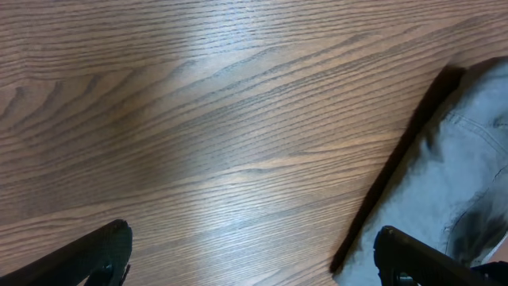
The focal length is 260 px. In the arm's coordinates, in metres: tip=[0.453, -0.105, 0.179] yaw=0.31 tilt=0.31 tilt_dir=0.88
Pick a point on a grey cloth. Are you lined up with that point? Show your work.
Grey cloth: at (443, 202)
Going straight down, the gripper lands at: (208, 125)
Gap right in the image ≈ 0.295 m
Gap up in the image ≈ -0.108 m
Image right, in the arm's axes = (cos(yaw), sin(yaw)) = (cos(0.31), sin(0.31)) = (0.952, 0.305)
Image up, in the arm's axes = (-sin(yaw), cos(yaw)) = (-0.305, 0.952)
Move = gap right * image right + gap up * image up = 0.295 * (0.952, 0.305) + (-0.108) * (-0.305, 0.952) = (0.314, -0.013) m
New position = tip + move = (0.453, -0.105) + (0.314, -0.013) = (0.767, -0.118) m
Distance to move = sqrt(0.314^2 + (-0.013)^2) = 0.314 m
Lined up (within 0.02 m)? 0.314 >= 0.02, so no
